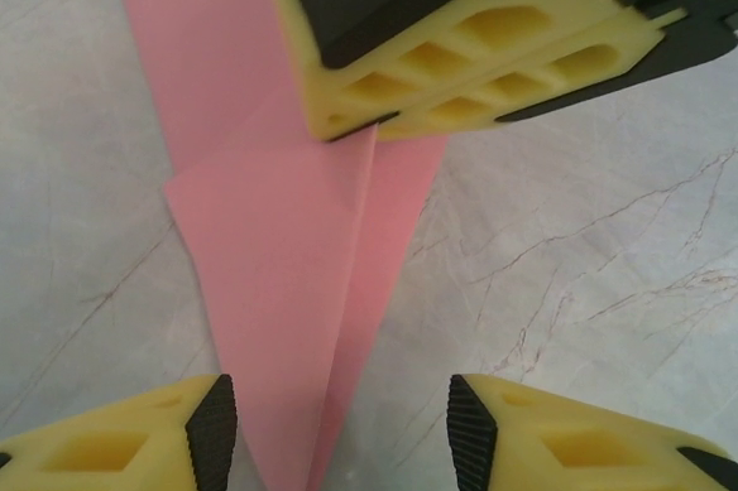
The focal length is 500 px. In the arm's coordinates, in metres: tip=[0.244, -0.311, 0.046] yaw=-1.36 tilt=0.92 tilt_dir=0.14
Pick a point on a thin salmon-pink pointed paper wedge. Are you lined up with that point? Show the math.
Thin salmon-pink pointed paper wedge: pixel (293, 275)
Where the gripper would land if lowered vertically: (328, 413)
Error right in the image ≈ -0.009 m
Error up in the image ≈ 0.033 m
Image right, in the arm's axes = (cos(yaw), sin(yaw)) = (cos(-1.36), sin(-1.36)) = (0.209, -0.978)
Image up, in the arm's axes = (-sin(yaw), cos(yaw)) = (0.978, 0.209)
Move = error right × image right + error up × image up = -0.009 × (0.209, -0.978) + 0.033 × (0.978, 0.209) = (0.030, 0.016) m
New position = tip + move = (0.244, -0.311) + (0.030, 0.016) = (0.274, -0.295) m
Distance to move = √(0.030² + 0.016²) = 0.034 m
Lined up (within 0.02 m)? 0.034 ≥ 0.02, so no
